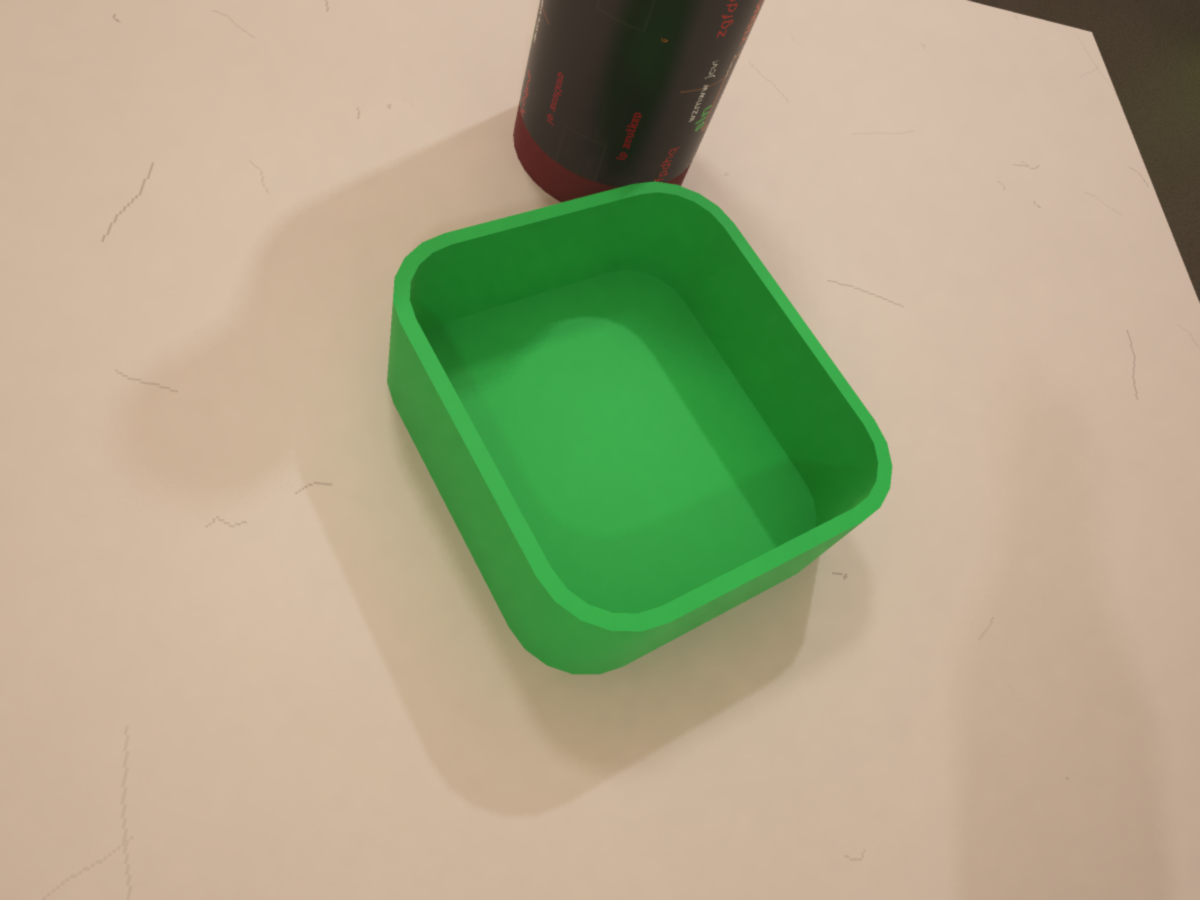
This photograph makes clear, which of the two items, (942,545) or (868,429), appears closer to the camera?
(868,429)

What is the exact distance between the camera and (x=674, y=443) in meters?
0.27

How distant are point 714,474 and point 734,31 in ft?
0.42

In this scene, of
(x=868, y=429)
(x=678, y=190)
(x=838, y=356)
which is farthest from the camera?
(x=838, y=356)

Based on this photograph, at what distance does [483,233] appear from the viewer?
242mm

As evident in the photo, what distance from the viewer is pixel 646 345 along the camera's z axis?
0.933 feet

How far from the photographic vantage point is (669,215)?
274 millimetres

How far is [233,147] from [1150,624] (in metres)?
0.33

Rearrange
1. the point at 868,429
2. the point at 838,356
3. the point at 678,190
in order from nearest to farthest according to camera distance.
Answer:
the point at 868,429, the point at 678,190, the point at 838,356

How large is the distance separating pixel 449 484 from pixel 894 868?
15.2cm

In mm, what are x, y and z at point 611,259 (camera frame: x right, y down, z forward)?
(4, -62, 288)

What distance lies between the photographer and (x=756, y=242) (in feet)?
1.06

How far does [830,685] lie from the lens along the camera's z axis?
0.815 ft

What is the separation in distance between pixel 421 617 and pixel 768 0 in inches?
12.50

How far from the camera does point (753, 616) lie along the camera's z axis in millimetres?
253

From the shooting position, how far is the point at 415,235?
11.26 inches

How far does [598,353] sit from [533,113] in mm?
84

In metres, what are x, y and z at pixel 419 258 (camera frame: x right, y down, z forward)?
(-0.047, -0.050, 0.233)

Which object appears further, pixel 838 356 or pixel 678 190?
pixel 838 356

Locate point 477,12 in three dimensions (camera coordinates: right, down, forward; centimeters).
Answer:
(-4.7, -16.9, 34.3)

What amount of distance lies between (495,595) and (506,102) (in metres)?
0.19

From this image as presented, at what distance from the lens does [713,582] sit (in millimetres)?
210

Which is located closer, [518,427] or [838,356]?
[518,427]
